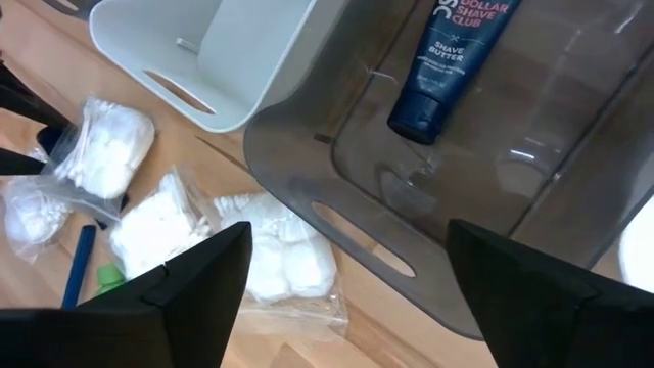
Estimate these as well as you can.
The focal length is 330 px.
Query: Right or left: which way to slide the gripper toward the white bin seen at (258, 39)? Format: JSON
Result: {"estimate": "left"}
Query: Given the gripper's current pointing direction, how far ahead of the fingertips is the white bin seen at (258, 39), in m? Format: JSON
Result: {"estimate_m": 0.174}
